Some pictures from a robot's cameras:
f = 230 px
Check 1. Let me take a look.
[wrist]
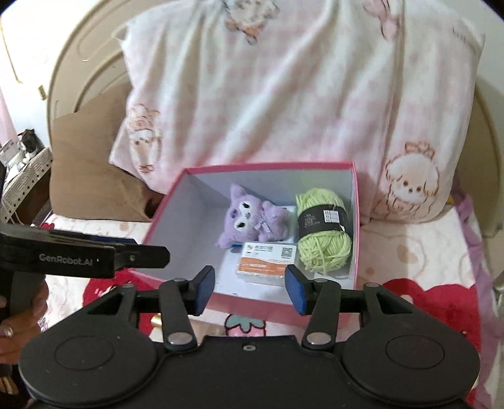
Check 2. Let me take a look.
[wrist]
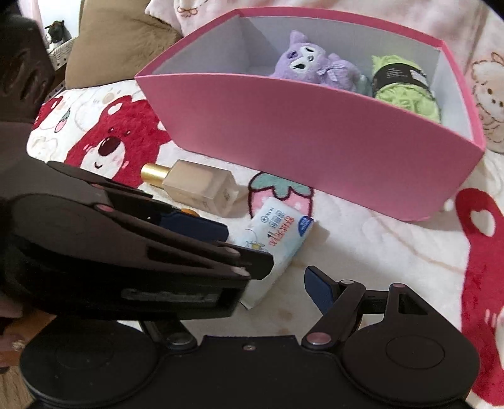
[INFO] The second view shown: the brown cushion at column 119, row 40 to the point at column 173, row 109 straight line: 39.6 cm.
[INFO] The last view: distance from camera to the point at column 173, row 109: 19.7 cm.
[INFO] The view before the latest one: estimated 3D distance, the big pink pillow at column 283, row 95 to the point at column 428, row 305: 36.0 cm.
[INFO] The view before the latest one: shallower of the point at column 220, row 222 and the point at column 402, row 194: The point at column 402, row 194.
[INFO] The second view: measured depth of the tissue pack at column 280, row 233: 17.4 cm.
